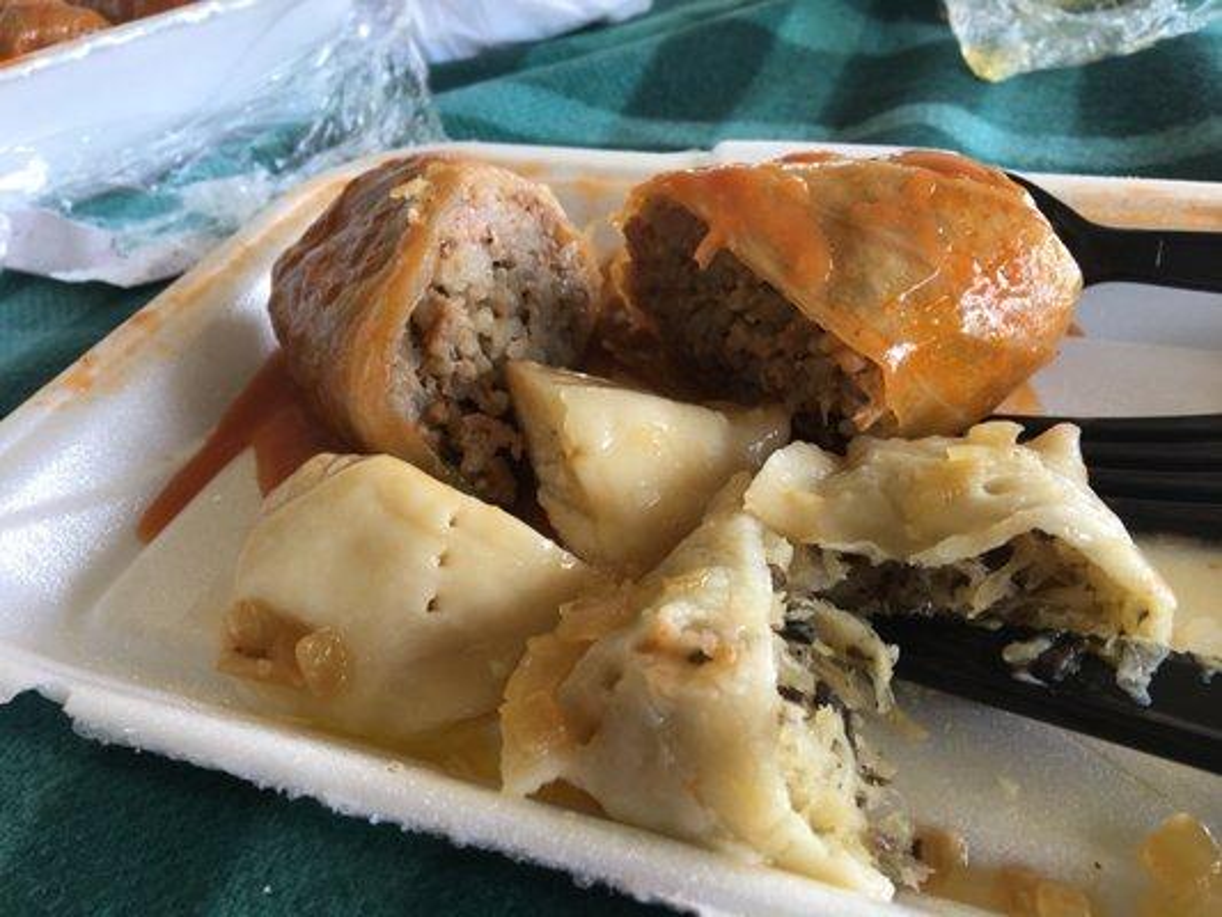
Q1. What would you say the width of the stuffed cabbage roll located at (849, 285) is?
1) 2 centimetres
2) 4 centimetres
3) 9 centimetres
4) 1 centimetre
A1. 2

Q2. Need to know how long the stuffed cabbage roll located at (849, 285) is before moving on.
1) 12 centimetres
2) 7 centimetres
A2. 2

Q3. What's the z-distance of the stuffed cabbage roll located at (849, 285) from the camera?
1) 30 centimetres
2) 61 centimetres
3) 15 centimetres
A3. 1

